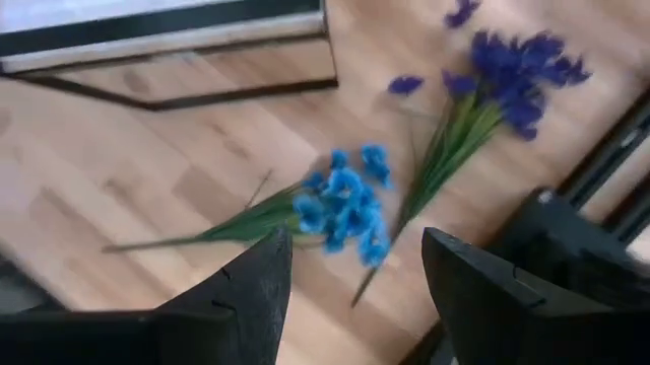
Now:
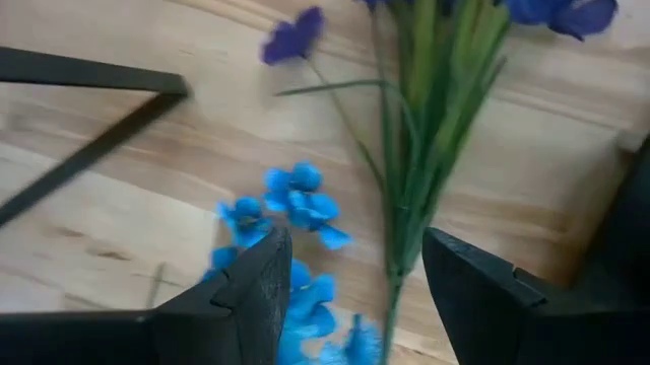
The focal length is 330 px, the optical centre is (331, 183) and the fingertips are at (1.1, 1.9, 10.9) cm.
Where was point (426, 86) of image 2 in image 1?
[456, 134]
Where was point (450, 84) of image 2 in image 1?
[466, 137]
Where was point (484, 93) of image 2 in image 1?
[478, 146]
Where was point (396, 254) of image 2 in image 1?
[411, 205]
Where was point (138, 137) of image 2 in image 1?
[296, 95]
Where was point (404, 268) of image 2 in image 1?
[411, 215]
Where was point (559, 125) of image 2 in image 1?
[501, 175]
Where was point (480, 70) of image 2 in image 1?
[480, 136]
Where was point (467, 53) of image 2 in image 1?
[477, 127]
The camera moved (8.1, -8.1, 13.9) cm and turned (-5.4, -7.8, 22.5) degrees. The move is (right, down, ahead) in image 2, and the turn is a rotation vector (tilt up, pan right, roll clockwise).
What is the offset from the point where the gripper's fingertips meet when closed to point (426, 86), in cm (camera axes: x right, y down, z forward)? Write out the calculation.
Match in image 1: (456, 134)
Lens distortion: small
Without the rotation = (456, 134) rotated by (5.4, 7.8, -22.5) degrees = (476, 41)
Shift in x = 476 - 426 = 50 px
Pixels from centre = 476 - 331 = 145 px
Depth = (focal length * move right - pixels from centre * move ahead) / shift = (330 * 8.1 - 145 * 13.9) / 50 = (2673 - 2015.5) / 50 = 657.5 / 50 = 13.2 cm
Right of the camera = (x - centre x) * depth / focal length = (426 - 331) * 13.2 / 330 = 3.8 cm
Down from the camera = (y - centre y) * depth / focal length = (86 - 183) * 13.2 / 330 = -3.9 cm
Offset = (right, down, depth) - fingertips = (3.8, -3.9, 13.2) - (1.1, 1.9, 10.9) = (2.7, -5.8, 2.3) cm
Between the fingers? no
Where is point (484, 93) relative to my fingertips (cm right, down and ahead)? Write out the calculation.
Match in image 1: (478, 146)
Lens distortion: small
Without the rotation = (478, 146) rotated by (5.4, 7.8, -22.5) degrees = (504, 43)
Shift in y = 43 - 93 = -50 px
Pixels from centre = 43 - 183 = -140 px
Depth = (focal length * move down - pixels from centre * move ahead) / shift = (330 * (-8.1) - (-140) * 13.9) / (-50) = (-2673 - (-1946)) / (-50) = -727 / (-50) = 14.5 cm
Right of the camera = (x - centre x) * depth / focal length = (484 - 331) * 14.5 / 330 = 6.7 cm
Down from the camera = (y - centre y) * depth / focal length = (93 - 183) * 14.5 / 330 = -4.0 cm
Offset = (right, down, depth) - fingertips = (6.7, -4.0, 14.5) - (1.1, 1.9, 10.9) = (5.6, -5.9, 3.6) cm
Between the fingers? no
